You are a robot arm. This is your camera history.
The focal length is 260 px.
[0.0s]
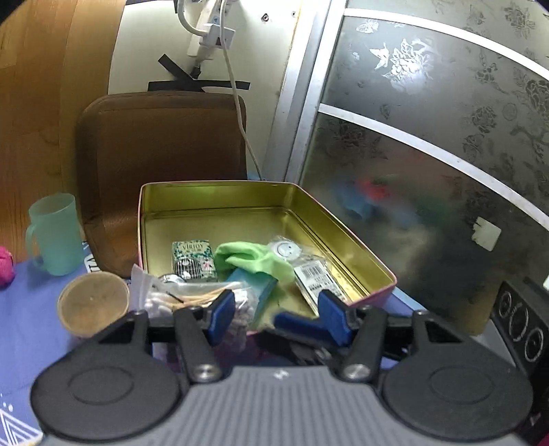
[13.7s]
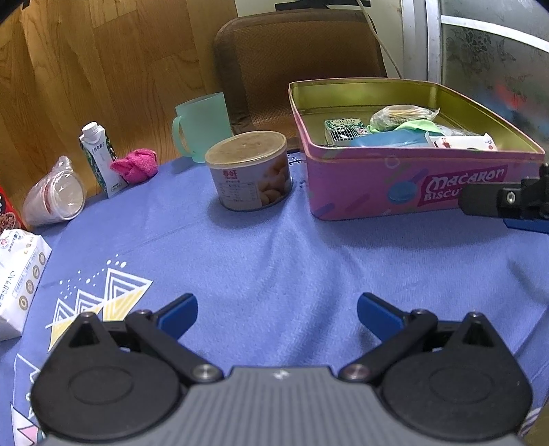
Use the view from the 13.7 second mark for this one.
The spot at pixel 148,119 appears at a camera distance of 408 millimeters.
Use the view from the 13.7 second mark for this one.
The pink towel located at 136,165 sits 348 millimeters from the camera.
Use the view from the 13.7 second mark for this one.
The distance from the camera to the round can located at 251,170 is 221 millimeters.
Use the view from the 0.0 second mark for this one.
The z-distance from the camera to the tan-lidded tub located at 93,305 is 188 millimeters.
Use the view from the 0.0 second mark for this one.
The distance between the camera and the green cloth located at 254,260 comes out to 314 millimeters.
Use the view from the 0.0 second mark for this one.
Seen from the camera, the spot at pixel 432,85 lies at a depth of 381 millimeters.
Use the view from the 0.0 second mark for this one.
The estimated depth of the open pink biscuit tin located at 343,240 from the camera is 393 millimeters.
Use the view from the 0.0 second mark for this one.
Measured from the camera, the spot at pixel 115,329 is 72 millimeters away.
